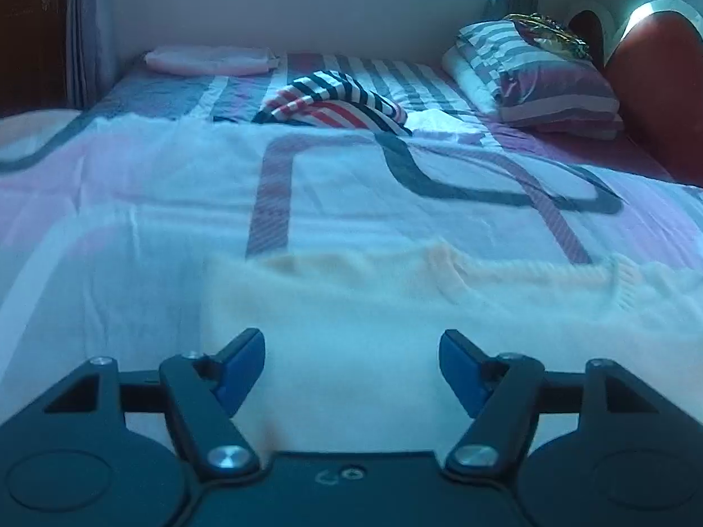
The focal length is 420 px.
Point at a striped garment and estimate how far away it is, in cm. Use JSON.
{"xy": [322, 98], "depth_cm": 83.0}
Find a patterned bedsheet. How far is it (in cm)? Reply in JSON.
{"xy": [65, 235], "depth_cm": 23.4}
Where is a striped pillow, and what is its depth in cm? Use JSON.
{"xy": [543, 90], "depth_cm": 125.1}
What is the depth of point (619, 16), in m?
1.442
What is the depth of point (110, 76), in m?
1.539
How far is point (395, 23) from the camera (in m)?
1.747
